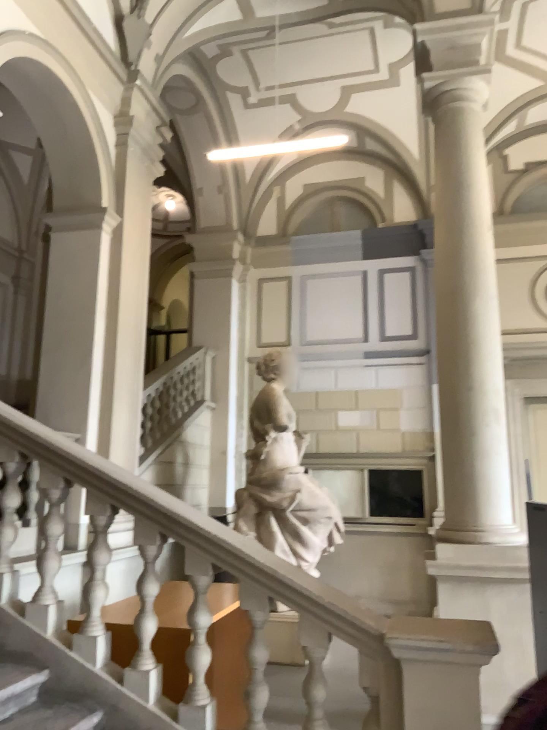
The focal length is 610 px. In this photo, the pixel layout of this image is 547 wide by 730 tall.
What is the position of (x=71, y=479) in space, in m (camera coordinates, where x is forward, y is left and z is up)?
(3.03, 0.99, -0.60)

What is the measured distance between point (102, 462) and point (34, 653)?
93cm

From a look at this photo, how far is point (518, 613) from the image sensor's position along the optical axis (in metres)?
2.97

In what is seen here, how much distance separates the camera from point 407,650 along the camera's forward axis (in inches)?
96.5

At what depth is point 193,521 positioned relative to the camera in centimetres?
282

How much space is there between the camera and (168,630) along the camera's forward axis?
2922mm

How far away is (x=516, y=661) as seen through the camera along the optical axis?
288 cm

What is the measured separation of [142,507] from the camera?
114 inches

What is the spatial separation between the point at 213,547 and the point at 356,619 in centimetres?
69

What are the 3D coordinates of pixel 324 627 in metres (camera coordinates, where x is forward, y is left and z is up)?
(2.66, -0.23, -1.17)

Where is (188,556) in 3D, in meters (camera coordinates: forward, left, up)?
(2.97, 0.41, -0.96)

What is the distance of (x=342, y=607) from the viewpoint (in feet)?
8.61

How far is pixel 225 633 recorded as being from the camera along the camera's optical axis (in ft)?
8.95

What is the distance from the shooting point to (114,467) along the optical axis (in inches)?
117
